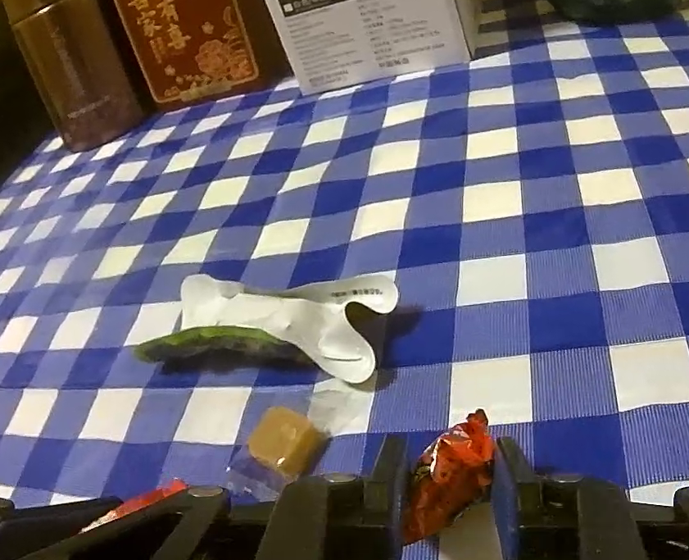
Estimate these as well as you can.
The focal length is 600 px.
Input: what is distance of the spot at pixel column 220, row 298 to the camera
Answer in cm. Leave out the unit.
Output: 26.0
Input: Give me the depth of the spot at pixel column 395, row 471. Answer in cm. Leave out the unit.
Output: 10.8
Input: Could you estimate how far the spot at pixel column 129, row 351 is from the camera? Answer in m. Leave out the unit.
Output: 0.281
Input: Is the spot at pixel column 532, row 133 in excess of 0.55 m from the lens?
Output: no
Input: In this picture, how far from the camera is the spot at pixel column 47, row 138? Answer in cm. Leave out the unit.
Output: 60.8
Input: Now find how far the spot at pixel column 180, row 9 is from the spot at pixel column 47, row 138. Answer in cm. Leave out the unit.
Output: 25.6
